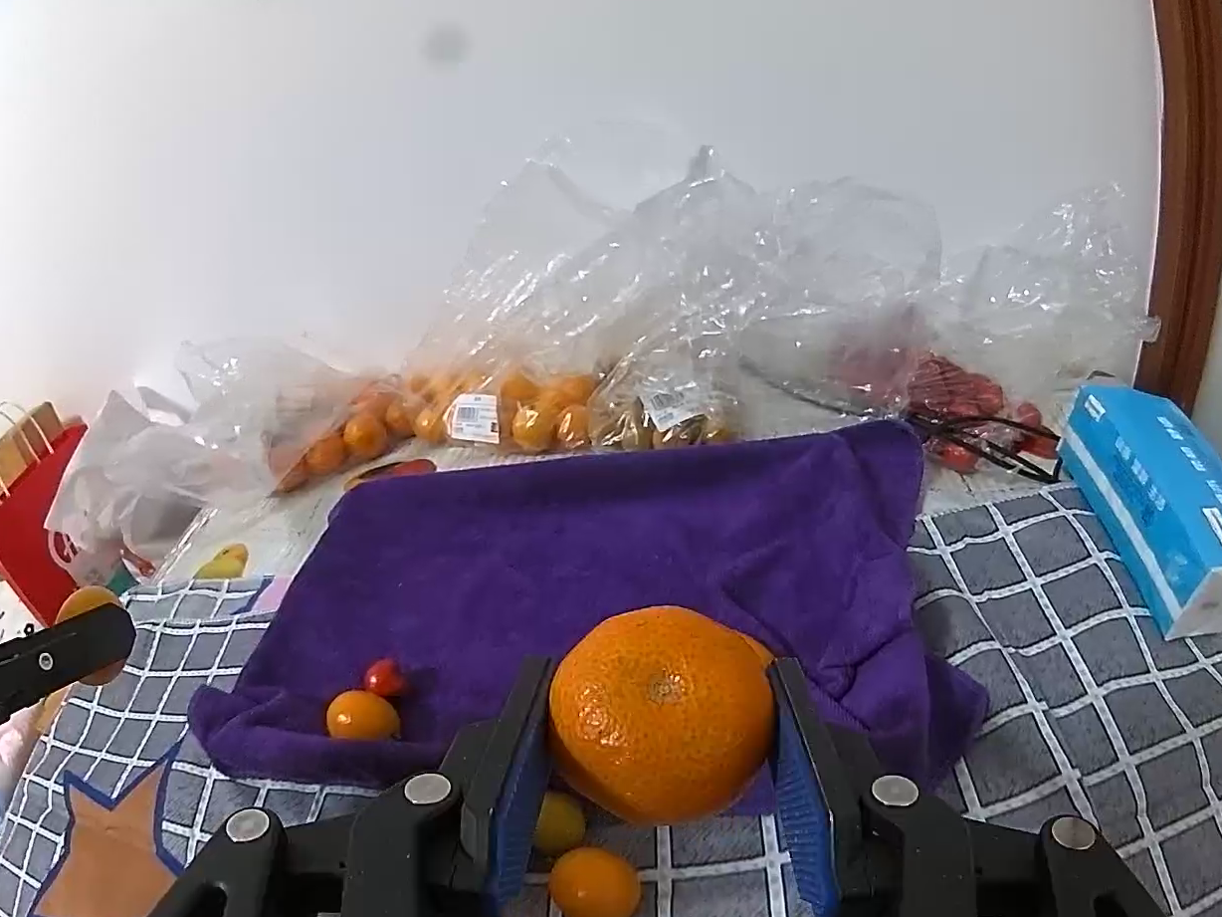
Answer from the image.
### What's the depth of the red cherry tomato @ (x=381, y=677) in this frame? Give it in mm.
273

### What's the depth of the towel @ (x=464, y=574) in this frame? Give it in mm.
355

### What's the depth of the blue tissue box @ (x=1138, y=453) in this frame? Give it in mm.
258

### What's the depth of the oval orange fruit @ (x=663, y=713) in this frame? Give it in mm.
93

